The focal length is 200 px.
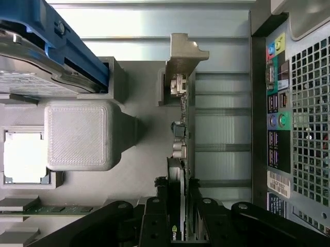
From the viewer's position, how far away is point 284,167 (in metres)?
0.177

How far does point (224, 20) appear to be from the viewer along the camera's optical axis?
0.224 metres

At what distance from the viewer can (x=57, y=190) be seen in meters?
0.217

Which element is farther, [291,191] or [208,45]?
[208,45]

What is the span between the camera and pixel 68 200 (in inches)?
8.53

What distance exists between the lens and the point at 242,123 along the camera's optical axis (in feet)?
0.731

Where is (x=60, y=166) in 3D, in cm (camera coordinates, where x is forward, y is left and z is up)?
(7.9, 4.1, -1.6)

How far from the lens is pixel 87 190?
21.7 cm

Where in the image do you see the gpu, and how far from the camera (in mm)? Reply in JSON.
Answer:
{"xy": [180, 149], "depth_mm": 156}

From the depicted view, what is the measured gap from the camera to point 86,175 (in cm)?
21.7

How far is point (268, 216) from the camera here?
0.304ft

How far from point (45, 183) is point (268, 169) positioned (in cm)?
22.7

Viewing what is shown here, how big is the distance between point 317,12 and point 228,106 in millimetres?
107

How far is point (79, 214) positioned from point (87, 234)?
0.431 feet

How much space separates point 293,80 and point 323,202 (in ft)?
0.308

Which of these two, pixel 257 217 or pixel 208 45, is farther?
pixel 208 45

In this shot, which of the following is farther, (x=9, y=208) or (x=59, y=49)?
(x=9, y=208)

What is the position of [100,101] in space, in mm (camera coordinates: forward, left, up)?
(80, 25, 10)
